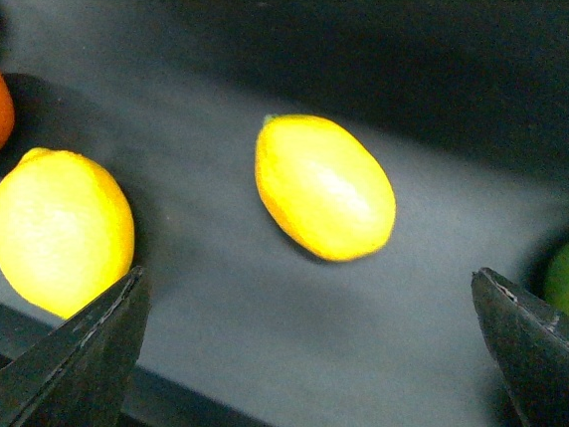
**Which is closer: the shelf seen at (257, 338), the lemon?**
Pretty sure it's the lemon.

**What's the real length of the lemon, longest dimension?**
That's around 85 millimeters.

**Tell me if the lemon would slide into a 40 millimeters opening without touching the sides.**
No

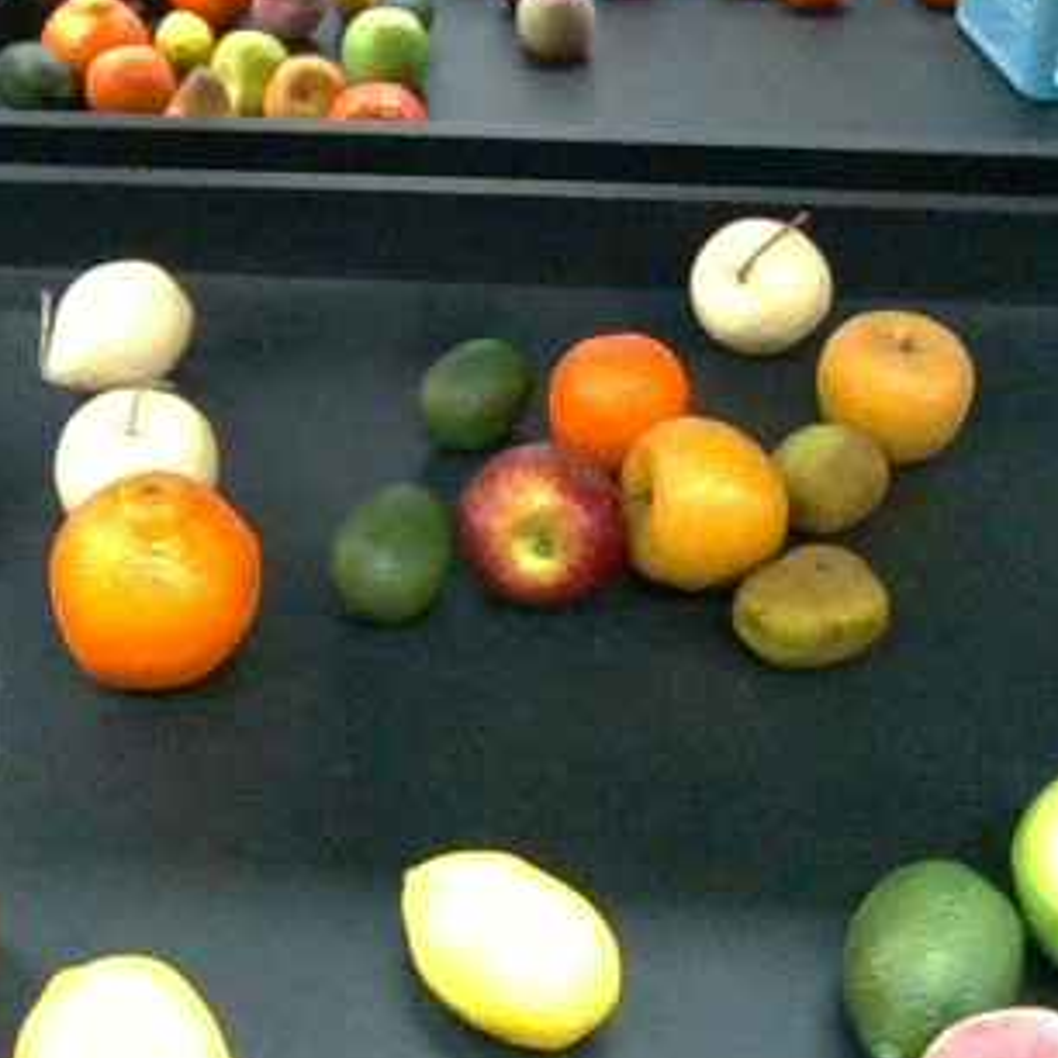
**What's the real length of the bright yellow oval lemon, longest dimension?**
That's around 90 millimeters.

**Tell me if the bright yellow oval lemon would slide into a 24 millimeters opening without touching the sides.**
No

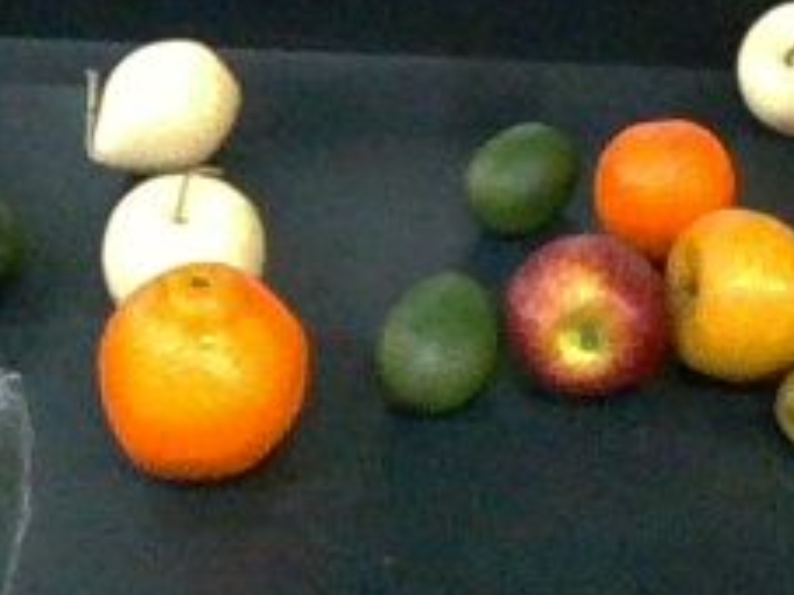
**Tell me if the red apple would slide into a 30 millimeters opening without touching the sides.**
No

